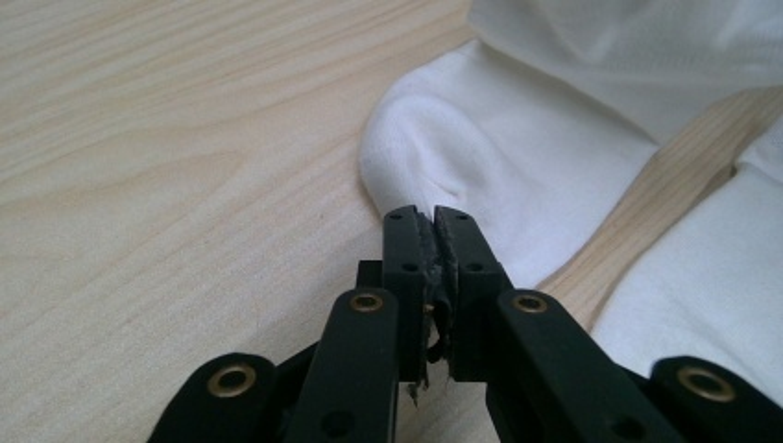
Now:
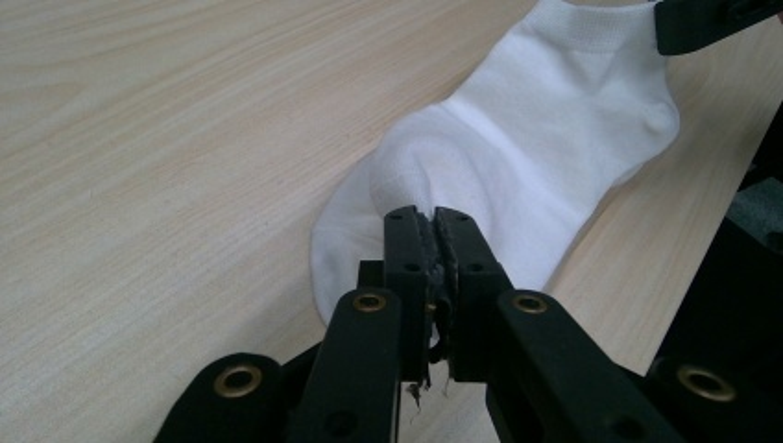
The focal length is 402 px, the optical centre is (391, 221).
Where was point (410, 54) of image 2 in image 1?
[645, 107]
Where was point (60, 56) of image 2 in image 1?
[218, 112]
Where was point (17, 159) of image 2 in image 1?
[171, 264]
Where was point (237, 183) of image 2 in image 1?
hidden
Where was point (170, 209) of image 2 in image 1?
hidden
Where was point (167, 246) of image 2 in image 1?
hidden
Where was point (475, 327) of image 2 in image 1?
on the gripper
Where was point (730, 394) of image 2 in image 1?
on the gripper
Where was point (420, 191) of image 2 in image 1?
moved
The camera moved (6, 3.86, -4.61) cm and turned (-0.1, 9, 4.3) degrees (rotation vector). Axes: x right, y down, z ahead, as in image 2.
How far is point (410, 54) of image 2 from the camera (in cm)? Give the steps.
Match in image 1: (645, 107)
Lens distortion: small
With the camera's turn undone = (645, 107) rotated by (0.1, -9, -4.3) degrees = (556, 100)
Shift in x = 556 - 410 = 146 px
Pixels from centre = 556 - 391 = 165 px
Depth = (focal length × move right - pixels from centre × move ahead) / shift = (402 × 6 - 165 × (-4.61)) / 146 = (2412 - (-760.65)) / 146 = 3172.65 / 146 = 21.7 cm
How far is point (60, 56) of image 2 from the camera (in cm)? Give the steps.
Match in image 1: (218, 112)
Lens distortion: small
With the camera's turn undone = (218, 112) rotated by (0.1, -9, -4.3) degrees = (128, 119)
Shift in x = 128 - 60 = 68 px
Pixels from centre = 128 - 391 = -263 px
Depth = (focal length × move right - pixels from centre × move ahead) / shift = (402 × 6 - (-263) × (-4.61)) / 68 = (2412 - 1212.43) / 68 = 1199.57 / 68 = 17.6 cm
